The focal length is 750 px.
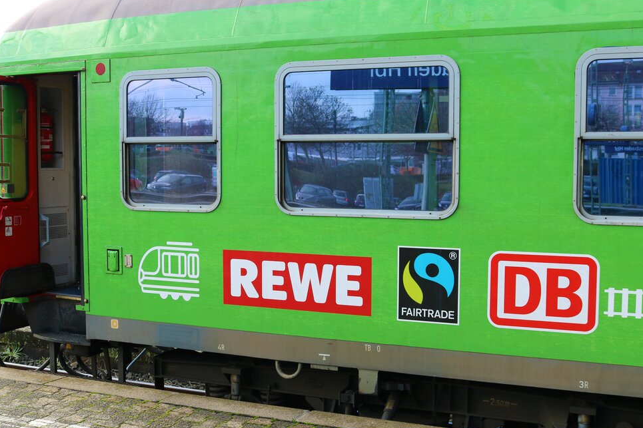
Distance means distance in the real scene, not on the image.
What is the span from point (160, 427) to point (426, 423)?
1905 mm

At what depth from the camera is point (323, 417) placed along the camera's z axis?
5.18 m

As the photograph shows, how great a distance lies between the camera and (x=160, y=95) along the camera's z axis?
5473 mm

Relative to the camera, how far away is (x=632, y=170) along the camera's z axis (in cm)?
427

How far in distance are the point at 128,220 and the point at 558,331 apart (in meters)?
3.19

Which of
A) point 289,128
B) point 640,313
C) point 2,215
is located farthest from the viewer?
point 2,215

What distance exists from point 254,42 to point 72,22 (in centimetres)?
170

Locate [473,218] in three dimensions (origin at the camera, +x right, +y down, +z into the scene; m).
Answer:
(0.94, 0.03, 4.60)

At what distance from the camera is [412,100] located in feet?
15.5

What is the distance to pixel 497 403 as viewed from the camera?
5.06 meters

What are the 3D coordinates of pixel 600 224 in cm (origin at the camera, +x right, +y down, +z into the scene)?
(161, 6, 432)

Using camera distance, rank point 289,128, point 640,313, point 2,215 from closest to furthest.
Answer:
1. point 640,313
2. point 289,128
3. point 2,215

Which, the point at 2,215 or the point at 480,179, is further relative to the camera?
the point at 2,215

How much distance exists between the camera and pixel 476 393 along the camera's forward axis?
5.11m

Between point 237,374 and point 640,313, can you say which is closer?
point 640,313

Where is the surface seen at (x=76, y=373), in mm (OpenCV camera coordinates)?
(-2188, 1425, 6652)

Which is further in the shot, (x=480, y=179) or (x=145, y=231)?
(x=145, y=231)

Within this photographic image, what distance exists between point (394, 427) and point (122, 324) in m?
2.24

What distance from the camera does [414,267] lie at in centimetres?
476

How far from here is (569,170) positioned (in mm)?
4394

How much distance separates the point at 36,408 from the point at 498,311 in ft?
11.1

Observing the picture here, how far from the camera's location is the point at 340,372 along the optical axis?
17.8 ft

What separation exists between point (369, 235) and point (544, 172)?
3.81 feet
